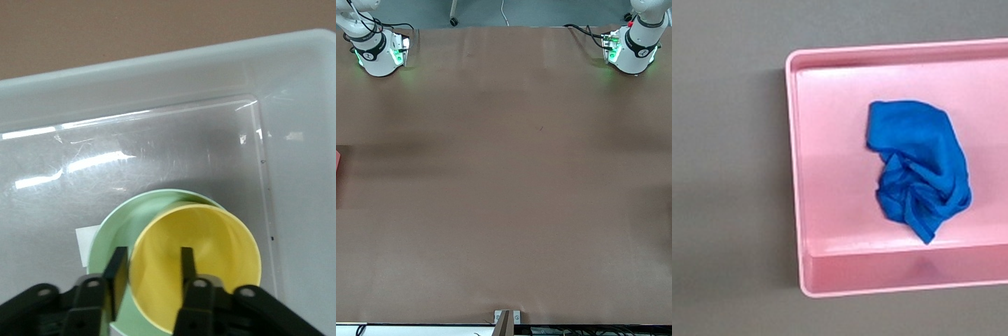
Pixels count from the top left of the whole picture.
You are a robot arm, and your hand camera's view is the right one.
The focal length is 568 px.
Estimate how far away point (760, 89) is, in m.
0.610
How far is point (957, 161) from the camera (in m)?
0.577
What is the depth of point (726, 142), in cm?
61.6
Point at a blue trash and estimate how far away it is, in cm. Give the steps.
Location: (918, 167)
Opposite edges: (907, 100), (933, 240)
Size in pixels = √((933 - 907)² + (240 - 100)²) = 142 px
Real size ≈ 15.0 cm
Depth = focal length · real size / size in pixels = 568 · 15.0 / 142 = 60.0 cm
